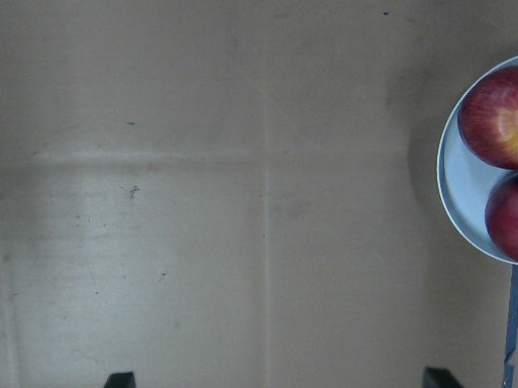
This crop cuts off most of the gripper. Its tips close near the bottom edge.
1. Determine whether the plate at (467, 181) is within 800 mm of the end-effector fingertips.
yes
